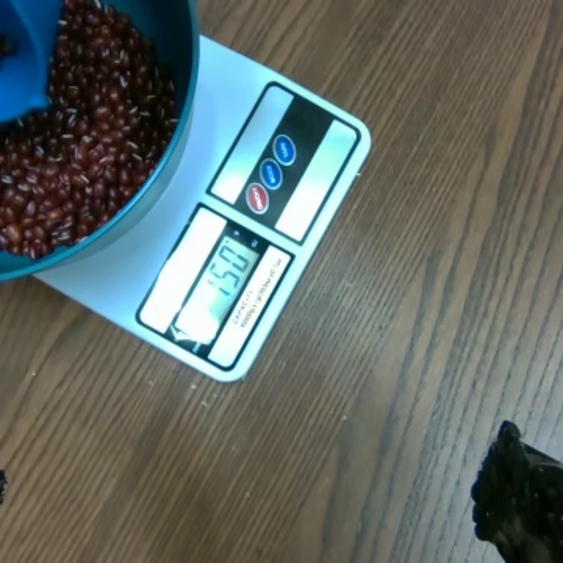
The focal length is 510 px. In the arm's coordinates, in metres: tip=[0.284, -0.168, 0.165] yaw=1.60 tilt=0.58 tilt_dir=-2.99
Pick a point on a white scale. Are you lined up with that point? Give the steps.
White scale: at (190, 280)
Where the gripper would land: (272, 387)
Offset right in the picture ≈ -0.041 m
Offset up in the picture ≈ 0.052 m
Picture right, in the arm's axes = (cos(yaw), sin(yaw)) = (cos(1.60), sin(1.60)) = (-0.029, 1.000)
Picture up, in the arm's axes = (-sin(yaw), cos(yaw)) = (-1.000, -0.029)
Move = offset right · picture right + offset up · picture up = -0.041 · (-0.029, 1.000) + 0.052 · (-1.000, -0.029) = (-0.051, -0.043) m
Target = tip + move = (0.284, -0.168) + (-0.051, -0.043) = (0.233, -0.211) m
Distance to move = √((-0.051)² + (-0.043)²) = 0.067 m
Lined up (within 0.02 m)? 0.067 ≥ 0.02, so no
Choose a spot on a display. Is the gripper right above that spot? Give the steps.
Display: at (224, 276)
Where the gripper would land: (272, 387)
Offset right in the picture ≈ -0.024 m
Offset up in the picture ≈ 0.055 m
Picture right, in the arm's axes = (cos(yaw), sin(yaw)) = (cos(1.60), sin(1.60)) = (-0.029, 1.000)
Picture up, in the arm's axes = (-sin(yaw), cos(yaw)) = (-1.000, -0.029)
Move = offset right · picture right + offset up · picture up = -0.024 · (-0.029, 1.000) + 0.055 · (-1.000, -0.029) = (-0.054, -0.026) m
Target = tip + move = (0.284, -0.168) + (-0.054, -0.026) = (0.230, -0.194) m
Distance to move = √((-0.054)² + (-0.026)²) = 0.060 m
Lined up (within 0.02 m)? 0.060 ≥ 0.02, so no
